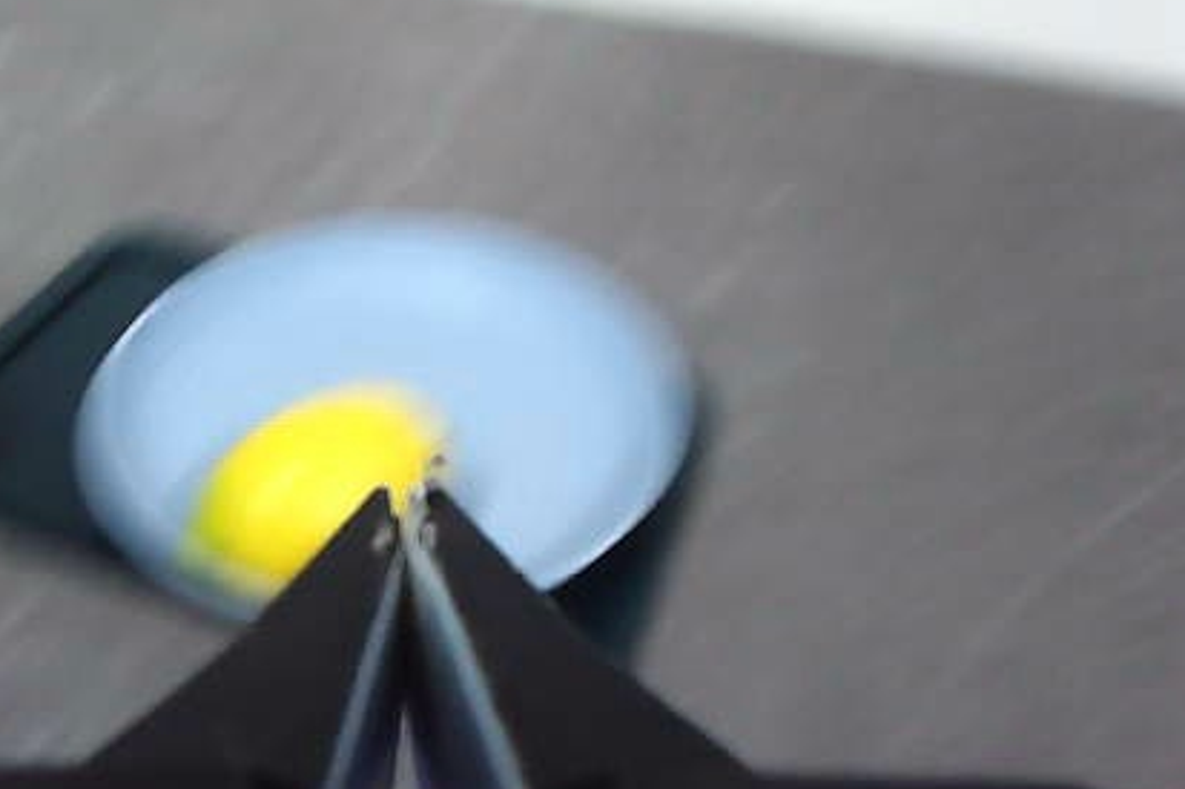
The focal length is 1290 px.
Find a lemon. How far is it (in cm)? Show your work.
Position in the image: (302, 480)
Opposite edges: (193, 561), (417, 405)
Span in the image = √((417 - 193)² + (561 - 405)²) = 273 px
True span ≈ 8.2 cm
Depth = focal length × true span / span in the image = 1290 × 8.2 / 273 = 38.7 cm
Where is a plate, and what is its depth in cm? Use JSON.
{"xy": [532, 362], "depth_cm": 48.8}
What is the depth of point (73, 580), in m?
0.417
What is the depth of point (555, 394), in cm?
47.5
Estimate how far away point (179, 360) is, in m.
0.476
